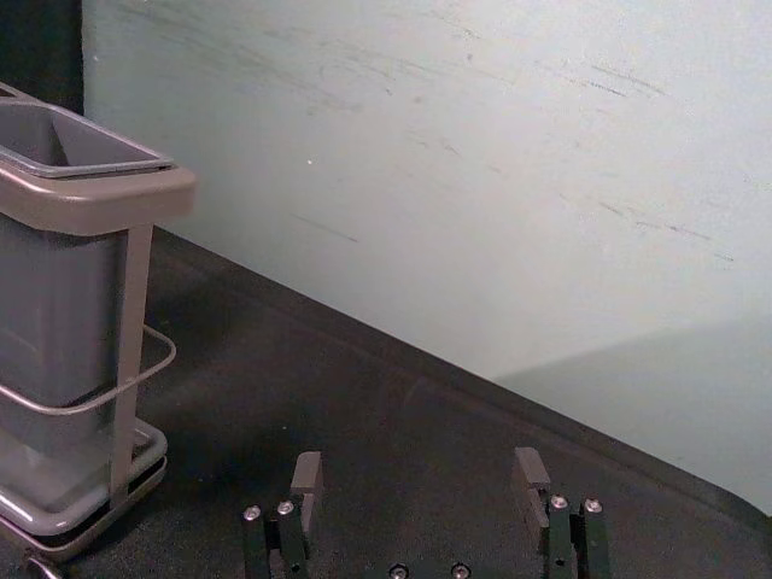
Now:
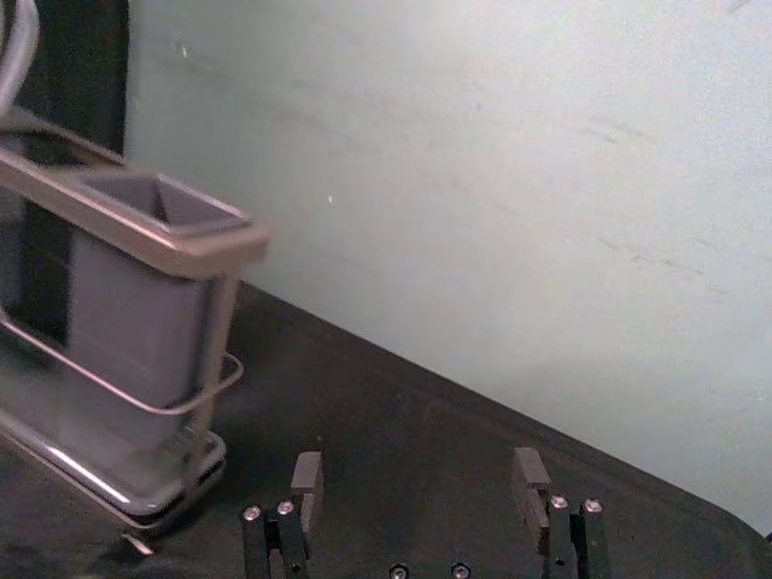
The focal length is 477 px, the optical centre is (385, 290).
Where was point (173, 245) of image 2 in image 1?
[38, 187]
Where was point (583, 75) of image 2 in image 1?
[585, 19]
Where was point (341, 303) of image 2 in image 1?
[324, 275]
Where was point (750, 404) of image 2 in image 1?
[754, 378]
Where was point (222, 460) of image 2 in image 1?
[163, 459]
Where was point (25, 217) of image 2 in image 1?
out of view
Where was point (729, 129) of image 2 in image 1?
[745, 79]
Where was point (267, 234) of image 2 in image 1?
[192, 181]
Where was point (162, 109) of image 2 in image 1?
[123, 64]
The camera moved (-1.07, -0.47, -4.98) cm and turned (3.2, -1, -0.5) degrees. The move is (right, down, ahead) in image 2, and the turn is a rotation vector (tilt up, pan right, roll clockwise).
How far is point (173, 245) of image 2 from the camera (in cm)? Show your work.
In image 1: (38, 187)
Lens distortion: small
With the camera's turn undone = (38, 187) rotated by (-3.2, 1, 0.5) degrees = (55, 213)
Disparity in x = 55 - 173 = -118 px
Pixels from centre = 55 - 385 = -330 px
Depth = (focal length × move right - pixels from centre × move ahead) / disparity = (477 × (-1.07) - (-330) × (-4.98)) / (-118) = (-510.39 - 1643.4) / (-118) = -2153.79 / (-118) = 18.3 cm
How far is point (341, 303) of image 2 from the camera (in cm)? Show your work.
In image 1: (324, 275)
Lens distortion: small
With the camera's turn undone = (324, 275) rotated by (-3.2, 1, 0.5) degrees = (332, 301)
Disparity in x = 332 - 341 = -9 px, too small to triangulate
Estimated depth ≈ 84.2 cm
